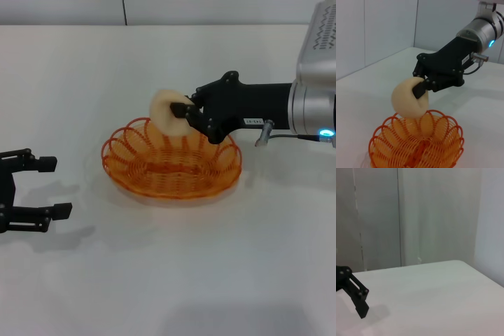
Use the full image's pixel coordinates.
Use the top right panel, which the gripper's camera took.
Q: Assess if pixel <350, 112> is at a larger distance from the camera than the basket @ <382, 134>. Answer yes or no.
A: Yes.
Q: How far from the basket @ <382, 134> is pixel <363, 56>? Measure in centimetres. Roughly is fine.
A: 35 centimetres.
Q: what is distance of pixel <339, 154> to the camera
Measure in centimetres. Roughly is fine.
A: 36 centimetres.
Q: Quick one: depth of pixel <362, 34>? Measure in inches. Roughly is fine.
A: 25 inches.
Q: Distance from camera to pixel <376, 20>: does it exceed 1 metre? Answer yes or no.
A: No.
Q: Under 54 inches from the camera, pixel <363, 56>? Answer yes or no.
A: Yes.
